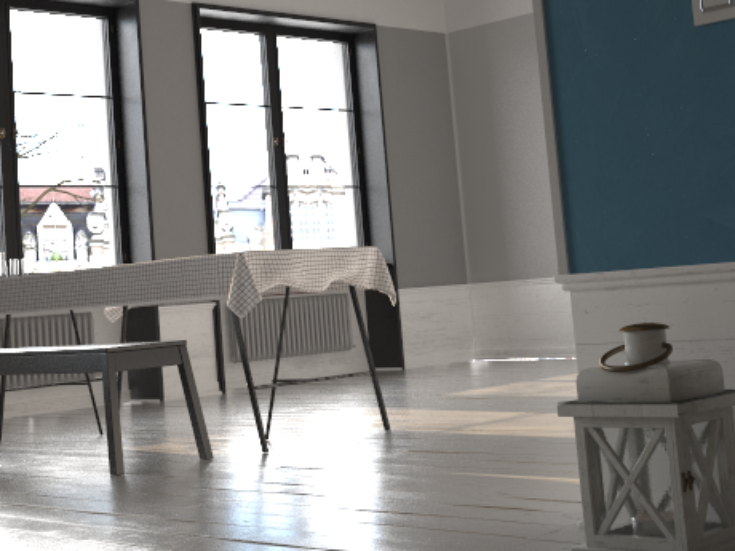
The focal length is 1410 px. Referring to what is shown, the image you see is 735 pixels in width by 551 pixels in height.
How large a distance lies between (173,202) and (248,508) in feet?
17.3

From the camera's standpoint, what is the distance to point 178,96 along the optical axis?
30.4ft

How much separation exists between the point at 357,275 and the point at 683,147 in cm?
295

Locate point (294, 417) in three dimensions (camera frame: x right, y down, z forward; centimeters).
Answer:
(-36, 70, 710)

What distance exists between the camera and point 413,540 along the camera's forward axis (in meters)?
3.43

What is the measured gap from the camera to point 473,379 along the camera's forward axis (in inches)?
356

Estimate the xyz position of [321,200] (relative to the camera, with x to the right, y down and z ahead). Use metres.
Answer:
(-1.76, -2.89, 54.39)

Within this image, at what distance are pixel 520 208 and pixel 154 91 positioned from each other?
324cm

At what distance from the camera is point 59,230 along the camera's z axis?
45.4 metres

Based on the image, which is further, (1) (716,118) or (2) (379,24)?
(2) (379,24)

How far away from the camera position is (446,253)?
11193mm

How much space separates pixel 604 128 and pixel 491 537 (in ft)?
3.27

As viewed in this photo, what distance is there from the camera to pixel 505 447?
518 cm

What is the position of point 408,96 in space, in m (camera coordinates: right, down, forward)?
(0.32, -1.40, 10.99)

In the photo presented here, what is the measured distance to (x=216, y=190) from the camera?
5049 cm

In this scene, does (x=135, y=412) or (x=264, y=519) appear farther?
(x=135, y=412)

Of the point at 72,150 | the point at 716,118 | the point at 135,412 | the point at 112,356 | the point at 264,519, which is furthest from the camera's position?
the point at 72,150

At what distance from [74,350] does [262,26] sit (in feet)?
17.2

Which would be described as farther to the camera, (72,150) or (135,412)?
(72,150)

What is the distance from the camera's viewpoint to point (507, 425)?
19.6ft

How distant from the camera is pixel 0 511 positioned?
4418mm

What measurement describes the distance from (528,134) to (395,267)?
146cm

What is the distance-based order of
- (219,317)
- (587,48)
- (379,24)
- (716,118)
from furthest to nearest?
(379,24) → (219,317) → (587,48) → (716,118)
